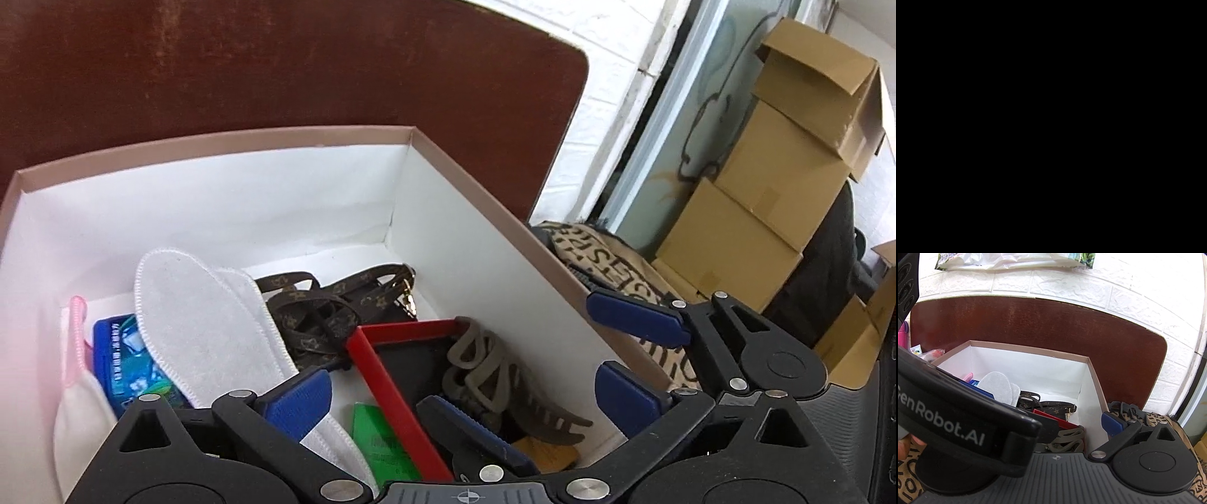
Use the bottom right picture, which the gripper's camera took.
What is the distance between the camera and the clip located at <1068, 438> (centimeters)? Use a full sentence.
The clip located at <1068, 438> appears at a camera distance of 19.7 centimeters.
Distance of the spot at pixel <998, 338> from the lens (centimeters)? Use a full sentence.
Measured from the camera, the spot at pixel <998, 338> is 32.3 centimeters away.
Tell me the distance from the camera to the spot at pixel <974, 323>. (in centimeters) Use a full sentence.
From the look of it, the spot at pixel <974, 323> is 30.8 centimeters from the camera.
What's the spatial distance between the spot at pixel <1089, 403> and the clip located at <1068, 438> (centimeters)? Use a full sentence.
The real-world distance between the spot at pixel <1089, 403> and the clip located at <1068, 438> is approximately 8.1 centimeters.
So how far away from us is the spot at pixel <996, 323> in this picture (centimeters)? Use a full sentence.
The spot at pixel <996, 323> lies at roughly 30.9 centimeters from the camera.
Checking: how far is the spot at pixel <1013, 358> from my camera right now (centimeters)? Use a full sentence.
The spot at pixel <1013, 358> lies at roughly 33.2 centimeters from the camera.
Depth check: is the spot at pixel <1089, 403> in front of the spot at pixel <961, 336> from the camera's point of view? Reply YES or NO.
YES
